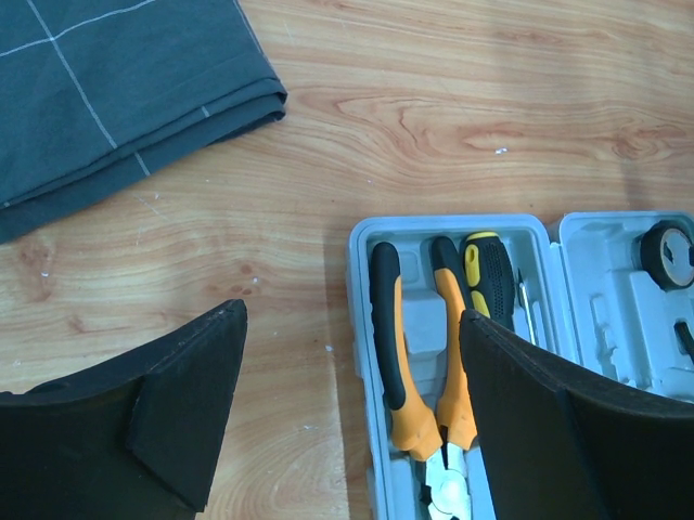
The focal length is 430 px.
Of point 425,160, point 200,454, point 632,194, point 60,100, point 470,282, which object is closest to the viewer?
point 200,454

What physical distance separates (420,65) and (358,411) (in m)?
0.212

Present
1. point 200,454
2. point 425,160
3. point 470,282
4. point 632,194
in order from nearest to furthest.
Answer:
1. point 200,454
2. point 470,282
3. point 425,160
4. point 632,194

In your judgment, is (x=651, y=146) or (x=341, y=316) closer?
(x=341, y=316)

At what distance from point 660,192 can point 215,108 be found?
31.5 cm

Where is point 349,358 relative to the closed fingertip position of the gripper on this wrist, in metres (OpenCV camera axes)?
(-0.001, 0.030, 0.070)

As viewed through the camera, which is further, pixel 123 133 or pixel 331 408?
pixel 331 408

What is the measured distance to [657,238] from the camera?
0.269 m

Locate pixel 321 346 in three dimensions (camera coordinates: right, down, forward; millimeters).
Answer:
(-16, 42, 216)

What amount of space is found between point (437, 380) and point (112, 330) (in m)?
0.159

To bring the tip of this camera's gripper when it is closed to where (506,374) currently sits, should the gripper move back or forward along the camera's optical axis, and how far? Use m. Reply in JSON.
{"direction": "back", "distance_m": 0.047}

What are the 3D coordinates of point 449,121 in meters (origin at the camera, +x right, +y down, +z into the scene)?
(0.060, -0.089, 0.266)

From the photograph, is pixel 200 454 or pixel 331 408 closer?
pixel 200 454

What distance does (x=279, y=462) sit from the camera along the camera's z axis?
0.200 metres

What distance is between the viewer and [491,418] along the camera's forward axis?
0.369ft

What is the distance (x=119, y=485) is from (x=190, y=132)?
6.28 inches

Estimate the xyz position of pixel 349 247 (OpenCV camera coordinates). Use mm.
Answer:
(-2, -8, 208)

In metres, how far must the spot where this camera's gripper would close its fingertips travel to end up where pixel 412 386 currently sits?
0.072

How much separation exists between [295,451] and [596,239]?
227 mm

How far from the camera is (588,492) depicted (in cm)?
6.7

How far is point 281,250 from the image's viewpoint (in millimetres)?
219

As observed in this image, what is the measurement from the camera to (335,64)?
0.818ft

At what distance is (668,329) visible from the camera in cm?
27.4

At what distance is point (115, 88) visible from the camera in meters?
0.186

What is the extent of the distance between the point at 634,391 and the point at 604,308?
21.4 cm

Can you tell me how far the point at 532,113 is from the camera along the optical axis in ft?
0.944

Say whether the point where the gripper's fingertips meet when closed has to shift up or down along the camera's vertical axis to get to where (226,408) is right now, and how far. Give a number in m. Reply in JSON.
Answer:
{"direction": "down", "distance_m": 0.026}
